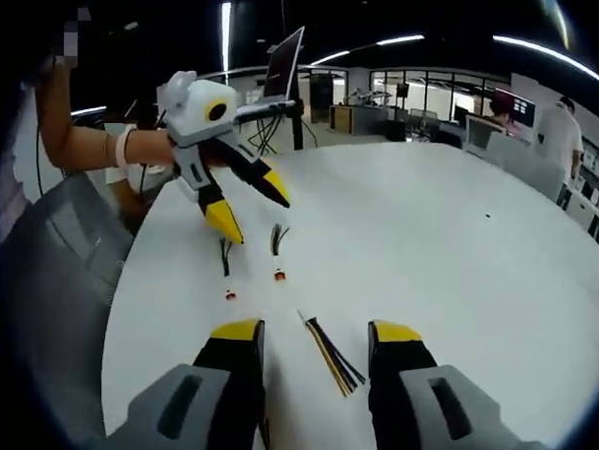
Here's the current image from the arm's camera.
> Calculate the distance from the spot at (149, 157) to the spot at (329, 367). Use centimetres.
30.0cm.
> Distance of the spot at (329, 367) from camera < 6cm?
Nope.
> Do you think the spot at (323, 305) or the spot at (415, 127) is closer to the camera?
The spot at (323, 305).
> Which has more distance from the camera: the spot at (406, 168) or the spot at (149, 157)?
The spot at (406, 168).
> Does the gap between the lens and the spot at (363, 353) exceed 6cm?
Yep.
